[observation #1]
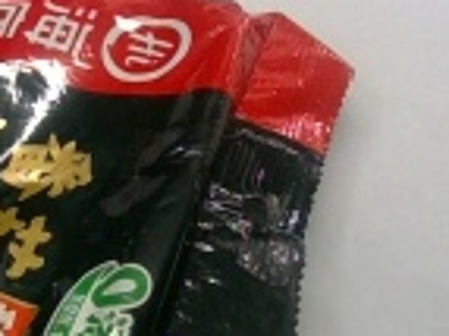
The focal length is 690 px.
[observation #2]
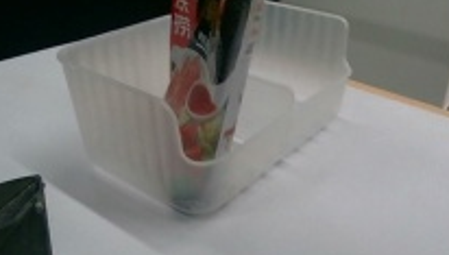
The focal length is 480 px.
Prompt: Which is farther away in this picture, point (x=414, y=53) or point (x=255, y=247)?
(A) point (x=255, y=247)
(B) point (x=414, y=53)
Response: (B) point (x=414, y=53)

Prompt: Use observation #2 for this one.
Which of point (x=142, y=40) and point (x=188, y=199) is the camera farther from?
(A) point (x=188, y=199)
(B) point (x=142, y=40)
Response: (B) point (x=142, y=40)

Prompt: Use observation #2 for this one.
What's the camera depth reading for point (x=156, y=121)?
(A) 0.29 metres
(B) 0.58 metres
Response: (A) 0.29 metres

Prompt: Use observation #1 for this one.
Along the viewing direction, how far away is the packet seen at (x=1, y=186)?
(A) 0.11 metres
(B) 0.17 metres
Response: (B) 0.17 metres

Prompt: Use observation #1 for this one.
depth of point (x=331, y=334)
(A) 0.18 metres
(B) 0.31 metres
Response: (A) 0.18 metres

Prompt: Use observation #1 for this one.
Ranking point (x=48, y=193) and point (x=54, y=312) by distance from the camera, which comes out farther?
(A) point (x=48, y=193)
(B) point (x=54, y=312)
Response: (A) point (x=48, y=193)

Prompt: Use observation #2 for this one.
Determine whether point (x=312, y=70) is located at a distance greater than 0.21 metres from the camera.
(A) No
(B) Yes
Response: (B) Yes

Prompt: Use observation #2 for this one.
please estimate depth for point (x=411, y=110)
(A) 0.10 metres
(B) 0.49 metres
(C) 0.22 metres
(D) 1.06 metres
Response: (B) 0.49 metres

